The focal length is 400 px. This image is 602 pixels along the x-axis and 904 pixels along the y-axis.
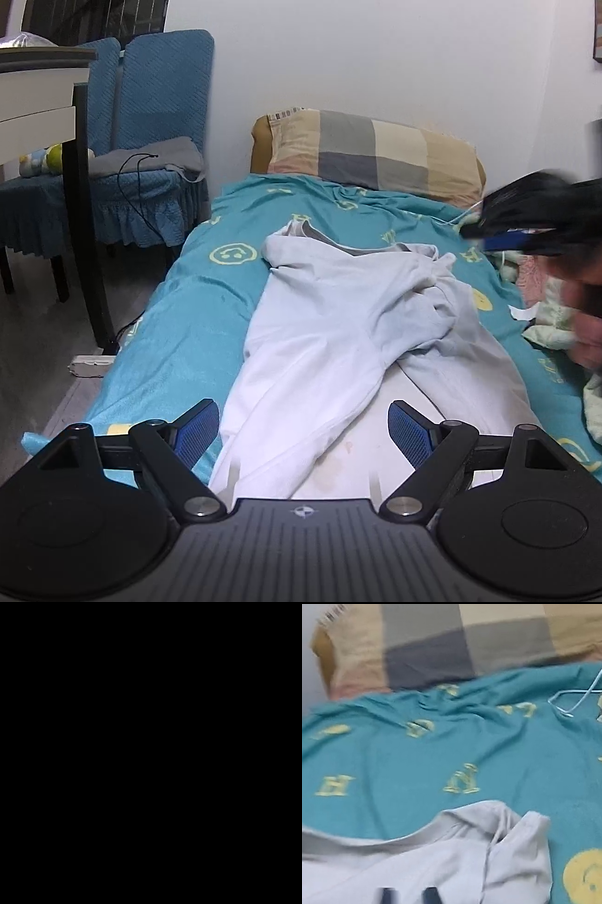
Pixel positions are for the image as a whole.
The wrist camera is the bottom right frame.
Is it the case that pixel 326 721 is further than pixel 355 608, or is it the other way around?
pixel 355 608

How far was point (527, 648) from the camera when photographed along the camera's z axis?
76.6cm

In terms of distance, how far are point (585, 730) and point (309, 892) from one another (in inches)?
16.34

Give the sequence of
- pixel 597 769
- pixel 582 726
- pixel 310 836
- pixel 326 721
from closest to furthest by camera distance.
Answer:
pixel 310 836, pixel 597 769, pixel 582 726, pixel 326 721

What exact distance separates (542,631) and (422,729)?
0.346 m

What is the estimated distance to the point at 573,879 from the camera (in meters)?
0.320

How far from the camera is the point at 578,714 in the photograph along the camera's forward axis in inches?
23.33

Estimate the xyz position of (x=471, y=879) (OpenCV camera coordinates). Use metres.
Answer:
(0.016, 0.091, 0.286)

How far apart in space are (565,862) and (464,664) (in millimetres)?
508

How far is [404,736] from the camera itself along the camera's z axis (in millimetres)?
618

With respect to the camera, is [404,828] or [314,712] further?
[314,712]

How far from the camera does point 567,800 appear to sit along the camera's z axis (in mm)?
418

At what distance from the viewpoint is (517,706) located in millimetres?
625

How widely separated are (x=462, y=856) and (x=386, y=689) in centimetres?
52.4

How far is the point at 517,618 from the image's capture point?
0.787 meters

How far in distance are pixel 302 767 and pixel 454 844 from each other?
0.363 m

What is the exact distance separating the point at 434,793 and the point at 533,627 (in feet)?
1.564

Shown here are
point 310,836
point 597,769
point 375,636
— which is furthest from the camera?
point 375,636

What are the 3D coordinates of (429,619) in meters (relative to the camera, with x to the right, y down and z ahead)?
(-0.042, -0.283, 0.816)

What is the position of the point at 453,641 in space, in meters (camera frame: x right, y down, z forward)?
(0.006, -0.225, 0.784)

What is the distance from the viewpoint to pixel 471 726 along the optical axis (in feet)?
1.969

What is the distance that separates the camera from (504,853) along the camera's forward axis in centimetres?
30.2

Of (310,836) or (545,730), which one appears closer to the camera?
(310,836)
